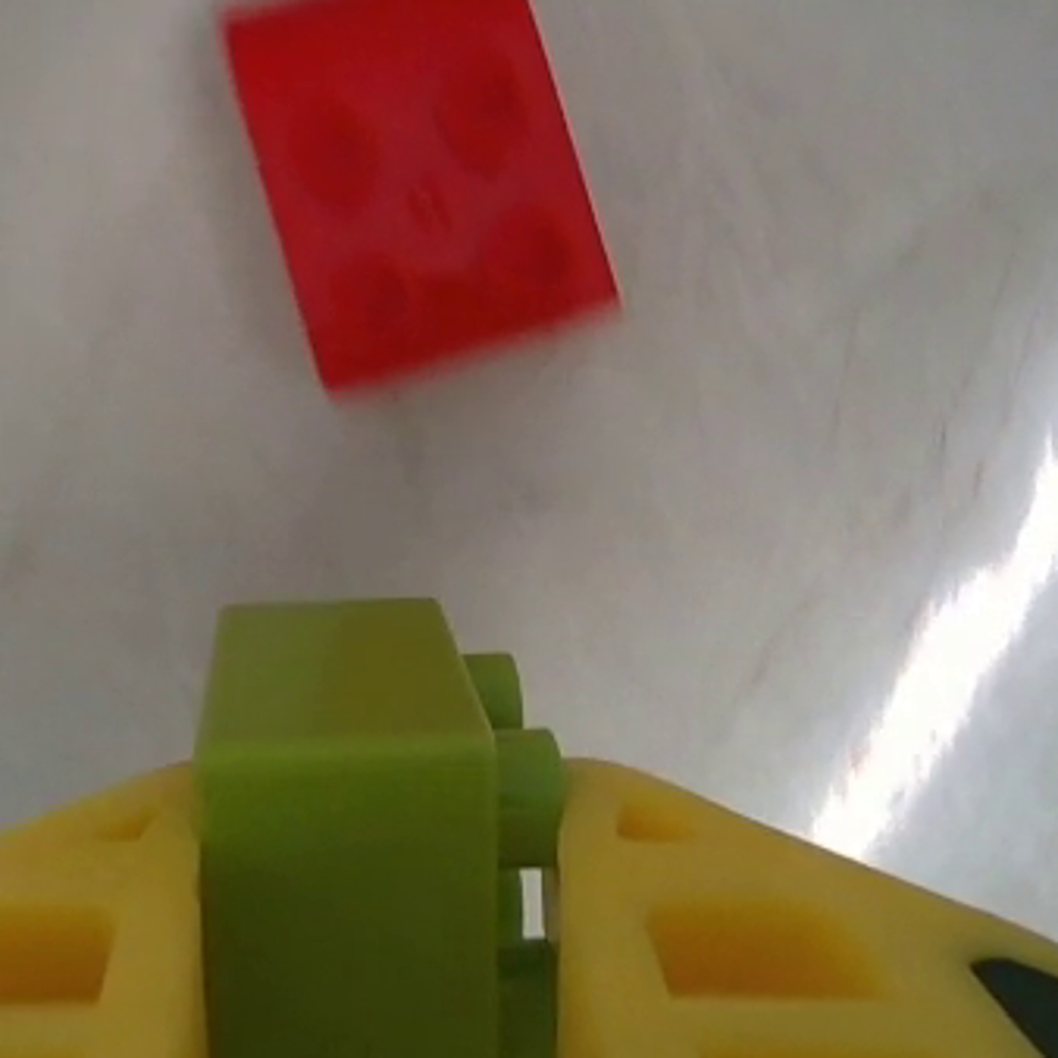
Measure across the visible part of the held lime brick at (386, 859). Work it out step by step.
Physical size: about 1.8 cm
Edge pixels: (201, 859), (499, 859)
Apparent size = 499 - 201 = 298 px
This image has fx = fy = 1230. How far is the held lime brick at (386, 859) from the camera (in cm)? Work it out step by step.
Distance = focal length * physical size / apparent size = 1230 * 1.8 / 298 = 7.4 cm
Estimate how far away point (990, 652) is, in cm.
14.1
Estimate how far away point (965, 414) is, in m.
0.141
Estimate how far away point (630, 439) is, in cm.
14.3
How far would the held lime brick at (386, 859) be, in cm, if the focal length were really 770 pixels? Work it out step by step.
Distance = focal length * physical size / apparent size = 770 * 1.8 / 298 = 4.7 cm
